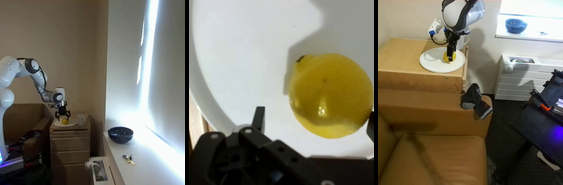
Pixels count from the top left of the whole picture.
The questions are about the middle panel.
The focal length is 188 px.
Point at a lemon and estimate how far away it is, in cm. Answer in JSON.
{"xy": [331, 96], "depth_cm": 13.5}
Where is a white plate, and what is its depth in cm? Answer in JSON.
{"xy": [242, 59], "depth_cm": 17.4}
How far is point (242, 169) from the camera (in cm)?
11.3
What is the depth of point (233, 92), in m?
0.18
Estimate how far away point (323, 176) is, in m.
0.07
